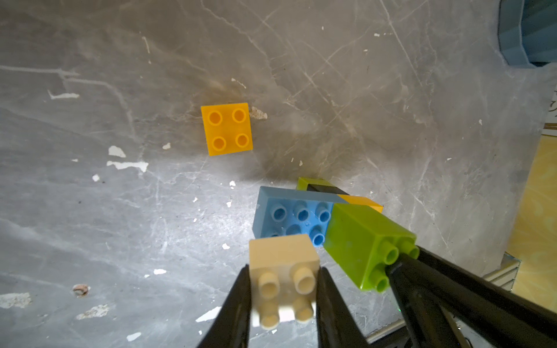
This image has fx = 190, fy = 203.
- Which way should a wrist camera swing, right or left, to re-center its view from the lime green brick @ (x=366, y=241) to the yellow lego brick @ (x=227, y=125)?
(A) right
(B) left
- B
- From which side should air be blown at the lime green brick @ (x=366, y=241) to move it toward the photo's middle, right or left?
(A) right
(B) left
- A
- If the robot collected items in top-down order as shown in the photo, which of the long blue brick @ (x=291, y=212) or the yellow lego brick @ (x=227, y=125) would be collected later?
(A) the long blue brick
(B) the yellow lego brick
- A
